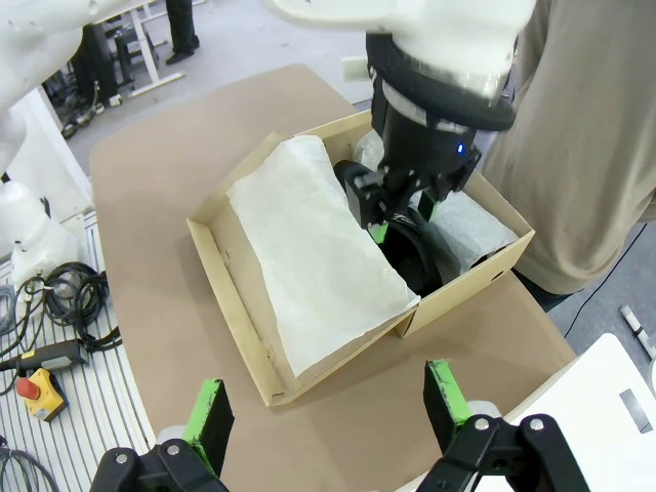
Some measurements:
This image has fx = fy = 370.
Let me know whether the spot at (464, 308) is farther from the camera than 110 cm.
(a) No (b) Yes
a

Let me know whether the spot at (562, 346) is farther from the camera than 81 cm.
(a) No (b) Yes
a

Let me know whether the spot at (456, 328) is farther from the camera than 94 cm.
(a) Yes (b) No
b

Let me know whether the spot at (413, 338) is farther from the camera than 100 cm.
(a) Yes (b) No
b

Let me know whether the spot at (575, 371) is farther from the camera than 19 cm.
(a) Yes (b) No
a

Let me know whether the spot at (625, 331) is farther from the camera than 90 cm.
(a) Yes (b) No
a

